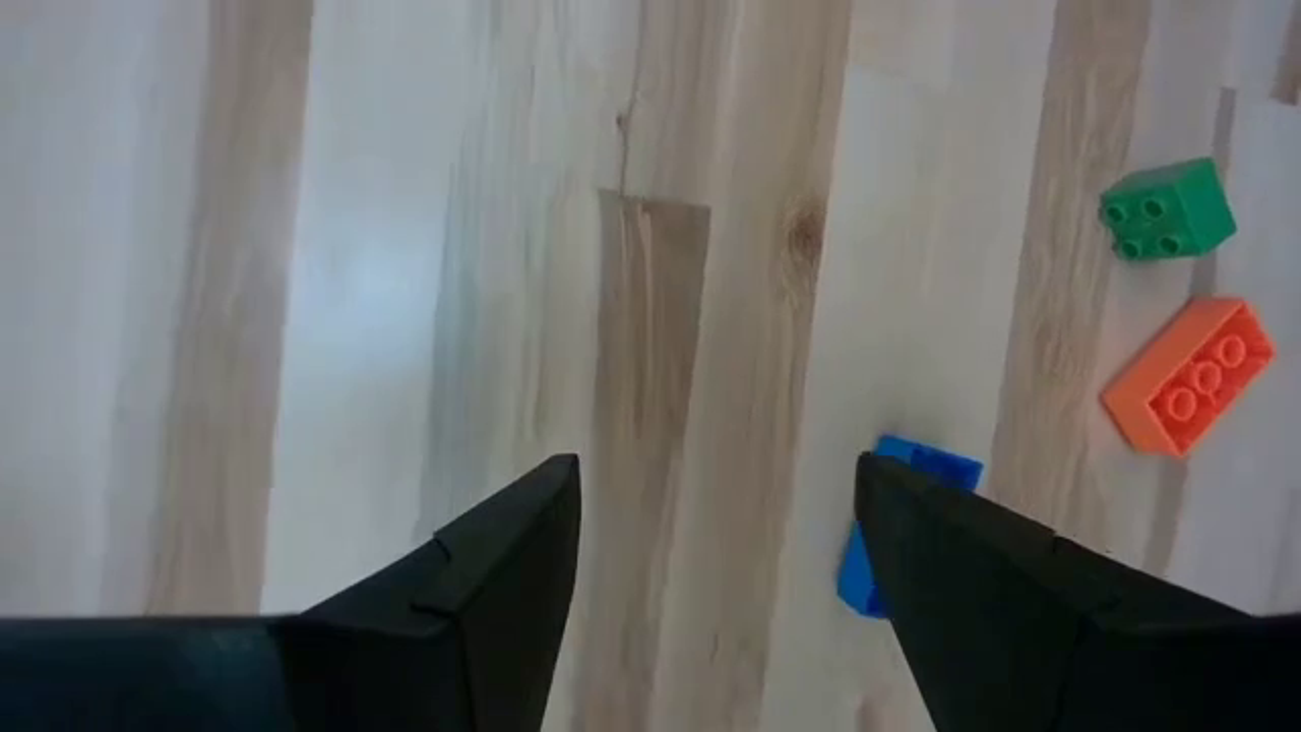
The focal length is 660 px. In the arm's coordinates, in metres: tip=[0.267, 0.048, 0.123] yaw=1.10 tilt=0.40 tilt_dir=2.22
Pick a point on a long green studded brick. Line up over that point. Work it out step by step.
Long green studded brick: at (1167, 216)
Going straight down, the gripper lands at: (624, 430)
Offset right in the image ≈ 0.205 m
Offset up in the image ≈ 0.078 m
Image right, in the arm's axes = (cos(yaw), sin(yaw)) = (cos(1.10), sin(1.10)) = (0.454, 0.891)
Image up, in the arm's axes = (-sin(yaw), cos(yaw)) = (-0.891, 0.454)
Move = offset right × image right + offset up × image up = 0.205 × (0.454, 0.891) + 0.078 × (-0.891, 0.454) = (0.024, 0.218) m
Target = tip + move = (0.267, 0.048) + (0.024, 0.218) = (0.291, 0.266) m
Distance to move = √(0.024² + 0.218²) = 0.219 m
Lined up before the move (within 0.02 m)? 0.219 ≥ 0.02, so no
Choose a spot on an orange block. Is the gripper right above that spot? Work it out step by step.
Orange block: at (1182, 385)
Going straight down, the gripper lands at: (624, 430)
Offset right in the image ≈ 0.225 m
Offset up in the image ≈ 0.015 m
Image right, in the arm's axes = (cos(yaw), sin(yaw)) = (cos(1.10), sin(1.10)) = (0.454, 0.891)
Image up, in the arm's axes = (-sin(yaw), cos(yaw)) = (-0.891, 0.454)
Move = offset right × image right + offset up × image up = 0.225 × (0.454, 0.891) + 0.015 × (-0.891, 0.454) = (0.089, 0.207) m
Target = tip + move = (0.267, 0.048) + (0.089, 0.207) = (0.356, 0.255) m
Distance to move = √(0.089² + 0.207²) = 0.225 m
Lined up (within 0.02 m)? 0.225 ≥ 0.02, so no
